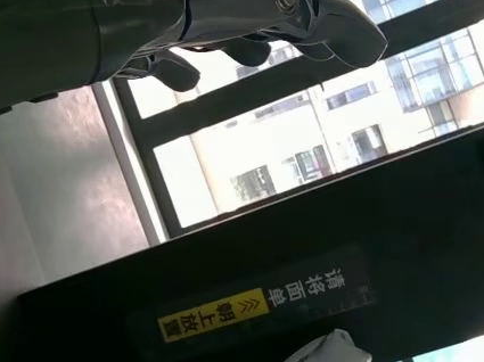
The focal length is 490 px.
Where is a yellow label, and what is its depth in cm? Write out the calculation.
Pixel: (215, 315)
Opposite edges: (161, 332), (264, 300)
Apparent size = √((264 - 161)² + (332 - 300)²) = 108 px
Actual size ≈ 8.2 cm
Distance = focal length · actual size / apparent size = 490 · 8.2 / 108 = 37.2 cm
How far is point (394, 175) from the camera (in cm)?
33.5
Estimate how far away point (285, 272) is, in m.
0.351
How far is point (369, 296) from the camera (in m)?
0.340
